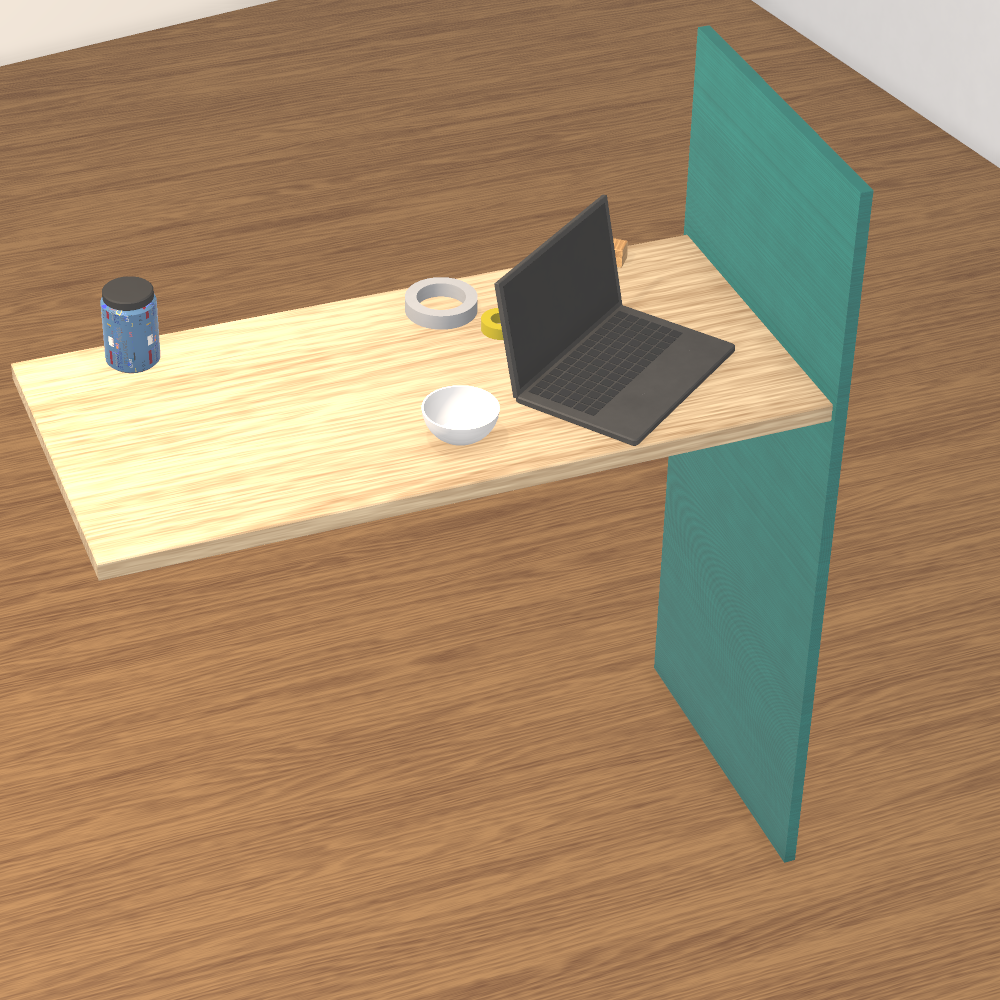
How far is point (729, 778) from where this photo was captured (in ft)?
14.866

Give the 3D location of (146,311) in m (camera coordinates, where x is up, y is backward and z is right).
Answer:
(0.274, -3.808, -0.515)

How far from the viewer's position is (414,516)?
5.127 meters

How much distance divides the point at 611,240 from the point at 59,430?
878 mm

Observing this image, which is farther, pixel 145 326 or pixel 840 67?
pixel 840 67

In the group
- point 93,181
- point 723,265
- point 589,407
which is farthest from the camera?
point 93,181

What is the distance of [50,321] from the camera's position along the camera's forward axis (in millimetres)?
5667

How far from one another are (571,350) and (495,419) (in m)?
0.260

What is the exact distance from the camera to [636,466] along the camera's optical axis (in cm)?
527.4

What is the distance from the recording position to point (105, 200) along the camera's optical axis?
6.084 metres

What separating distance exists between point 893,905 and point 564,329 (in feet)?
3.767

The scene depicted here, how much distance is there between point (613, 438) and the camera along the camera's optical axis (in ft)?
12.303

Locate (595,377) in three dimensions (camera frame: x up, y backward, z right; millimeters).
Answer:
(181, -3854, 141)

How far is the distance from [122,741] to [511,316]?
127.2 centimetres

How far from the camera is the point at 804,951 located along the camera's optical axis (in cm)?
421.3

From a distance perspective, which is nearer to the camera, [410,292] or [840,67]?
[410,292]

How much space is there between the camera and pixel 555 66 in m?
6.661
